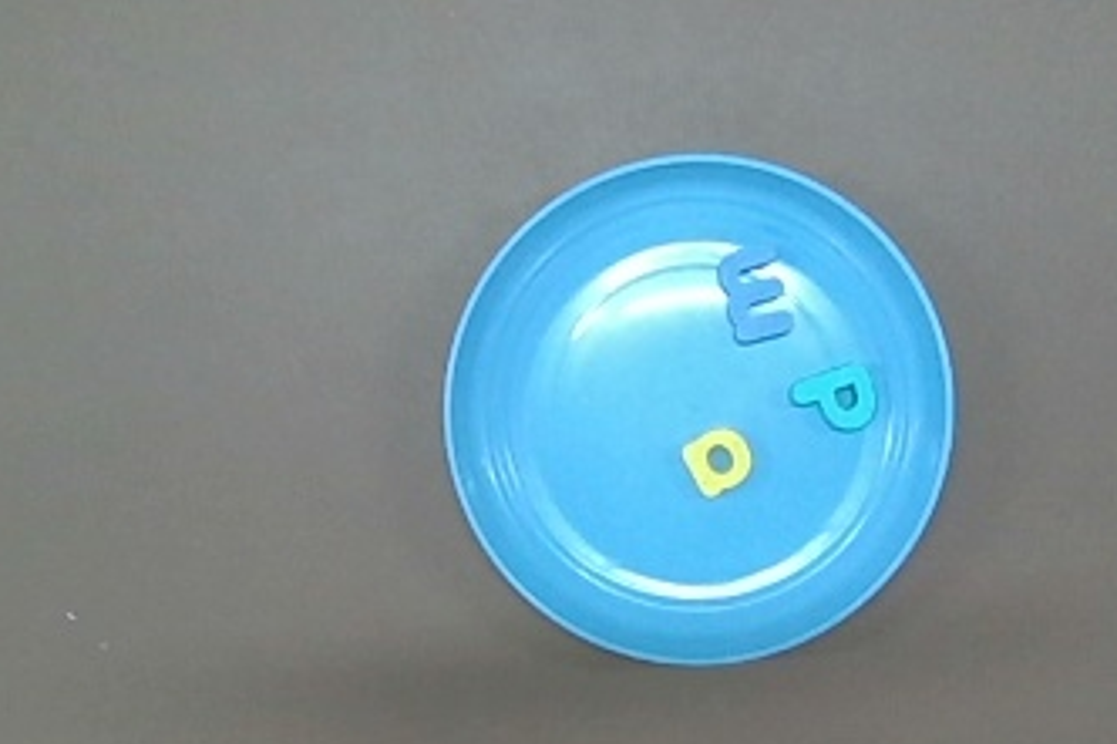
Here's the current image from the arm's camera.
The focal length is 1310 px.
true width of the blue plate at 701,368: 19.6 centimetres
the blue plate at 701,368 depth value: 52.2 centimetres
